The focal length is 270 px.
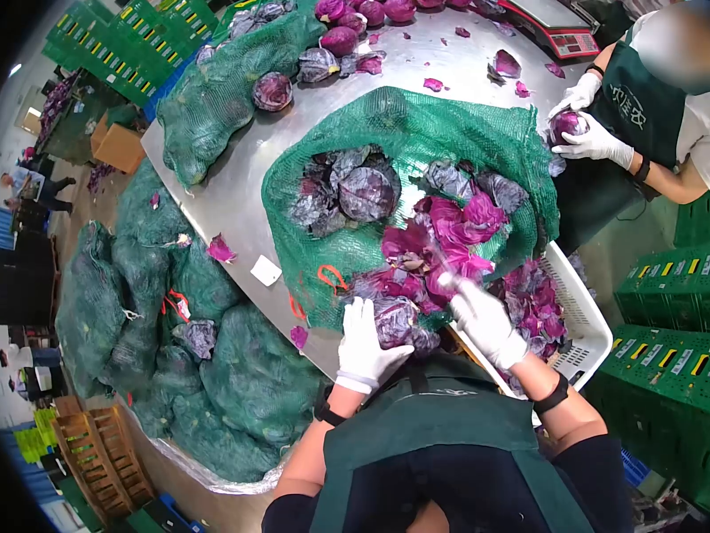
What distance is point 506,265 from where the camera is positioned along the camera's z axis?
591 millimetres

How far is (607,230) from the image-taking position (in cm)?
103.1

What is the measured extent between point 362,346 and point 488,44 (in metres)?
0.906

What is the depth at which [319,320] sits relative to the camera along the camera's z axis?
511 mm

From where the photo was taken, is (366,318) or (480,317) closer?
(480,317)

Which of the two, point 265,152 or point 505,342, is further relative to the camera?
point 265,152

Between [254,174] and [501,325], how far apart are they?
64.3 centimetres

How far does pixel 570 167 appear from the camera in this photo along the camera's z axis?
486 millimetres

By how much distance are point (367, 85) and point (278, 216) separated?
45.8 centimetres

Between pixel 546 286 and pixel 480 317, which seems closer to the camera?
pixel 480 317

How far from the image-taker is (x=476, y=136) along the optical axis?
0.450 meters

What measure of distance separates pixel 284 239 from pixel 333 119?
261 millimetres

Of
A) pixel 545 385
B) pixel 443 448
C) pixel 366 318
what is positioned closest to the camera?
pixel 443 448

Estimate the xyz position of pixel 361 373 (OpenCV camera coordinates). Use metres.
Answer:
(0.007, 0.165, 0.397)

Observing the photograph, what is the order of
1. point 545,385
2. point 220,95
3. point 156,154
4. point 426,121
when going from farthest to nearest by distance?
point 156,154
point 220,95
point 426,121
point 545,385

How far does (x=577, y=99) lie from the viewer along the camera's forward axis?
377 millimetres

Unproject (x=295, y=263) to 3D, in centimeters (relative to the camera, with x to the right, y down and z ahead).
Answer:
(-11.3, -0.6, 50.8)

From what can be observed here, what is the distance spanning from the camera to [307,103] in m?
0.653

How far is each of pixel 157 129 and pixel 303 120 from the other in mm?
706

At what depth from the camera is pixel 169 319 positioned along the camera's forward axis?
2.856ft

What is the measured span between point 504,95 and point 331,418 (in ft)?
2.693

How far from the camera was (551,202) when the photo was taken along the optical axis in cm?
43.0

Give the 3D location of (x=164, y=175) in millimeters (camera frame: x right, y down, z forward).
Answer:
(-657, -303, 724)
